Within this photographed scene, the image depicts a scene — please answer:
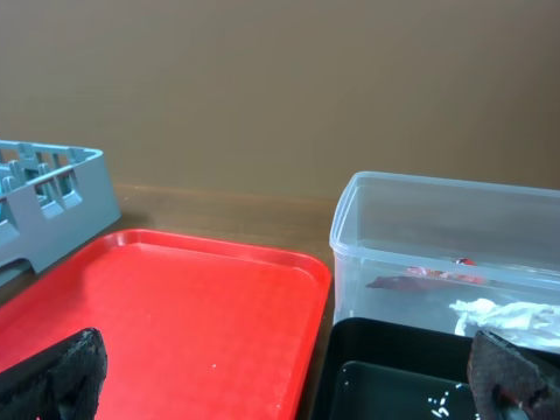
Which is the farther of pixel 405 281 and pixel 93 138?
pixel 93 138

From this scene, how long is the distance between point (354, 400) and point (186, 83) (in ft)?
1.62

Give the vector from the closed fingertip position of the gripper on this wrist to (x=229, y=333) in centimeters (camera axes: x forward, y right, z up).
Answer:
(25.6, -4.8, -7.9)

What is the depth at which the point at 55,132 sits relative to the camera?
65.6cm

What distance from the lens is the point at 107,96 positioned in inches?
24.03

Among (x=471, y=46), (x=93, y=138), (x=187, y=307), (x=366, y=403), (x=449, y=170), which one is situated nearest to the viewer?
(x=366, y=403)

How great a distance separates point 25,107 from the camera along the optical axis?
0.64 m

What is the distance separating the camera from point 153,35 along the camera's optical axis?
0.56 m

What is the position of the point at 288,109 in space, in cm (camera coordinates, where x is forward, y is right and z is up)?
(57.5, 1.4, 15.3)

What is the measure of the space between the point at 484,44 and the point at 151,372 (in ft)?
1.81

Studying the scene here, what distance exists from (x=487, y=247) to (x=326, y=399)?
0.27 metres

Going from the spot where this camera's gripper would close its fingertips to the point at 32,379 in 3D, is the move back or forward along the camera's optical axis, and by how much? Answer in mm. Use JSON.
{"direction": "back", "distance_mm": 26}

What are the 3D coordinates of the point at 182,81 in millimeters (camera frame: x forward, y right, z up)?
(581, -149, 198)

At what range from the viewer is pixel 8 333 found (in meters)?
0.36

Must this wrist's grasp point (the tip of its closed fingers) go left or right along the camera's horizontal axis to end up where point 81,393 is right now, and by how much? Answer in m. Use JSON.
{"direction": "left", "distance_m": 0.046}

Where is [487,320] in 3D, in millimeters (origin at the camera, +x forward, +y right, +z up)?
(290, 161, -86)

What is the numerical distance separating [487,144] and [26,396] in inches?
24.12

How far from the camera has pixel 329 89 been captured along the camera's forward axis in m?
0.55

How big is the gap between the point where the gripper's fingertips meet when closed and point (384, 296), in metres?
0.22

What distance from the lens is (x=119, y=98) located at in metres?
0.61

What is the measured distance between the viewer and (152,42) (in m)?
0.56

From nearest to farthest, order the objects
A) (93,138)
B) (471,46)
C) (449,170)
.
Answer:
(471,46) < (449,170) < (93,138)

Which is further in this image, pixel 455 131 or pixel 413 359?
pixel 455 131

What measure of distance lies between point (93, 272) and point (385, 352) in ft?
1.09

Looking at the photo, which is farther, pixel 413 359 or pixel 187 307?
pixel 187 307

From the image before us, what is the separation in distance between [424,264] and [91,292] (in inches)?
13.29

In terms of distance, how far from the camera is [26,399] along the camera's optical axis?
68mm
